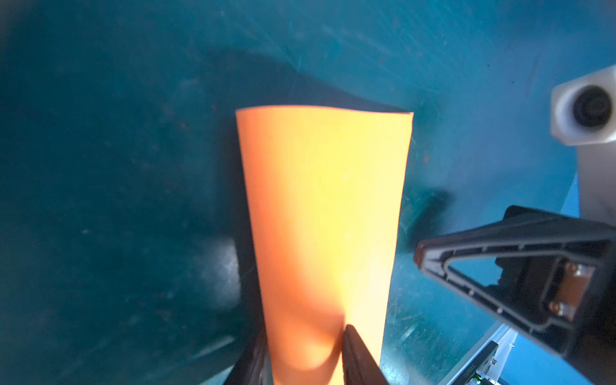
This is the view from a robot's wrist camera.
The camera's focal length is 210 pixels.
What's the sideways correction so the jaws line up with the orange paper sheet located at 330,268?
About 1.1cm right.
